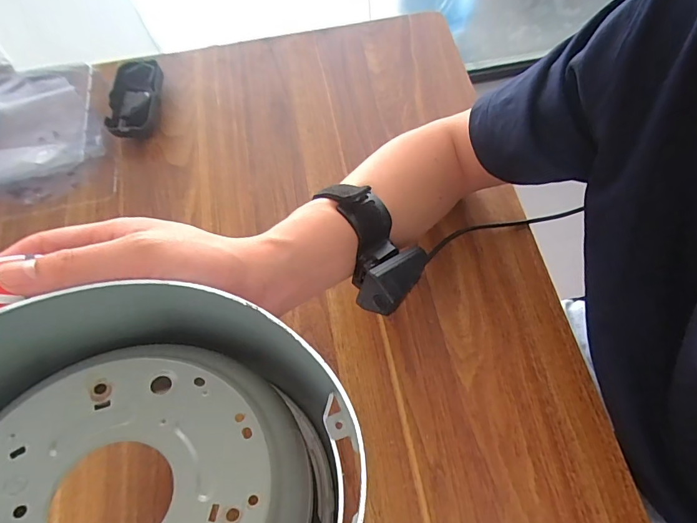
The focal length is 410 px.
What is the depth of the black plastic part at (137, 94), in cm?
50.7
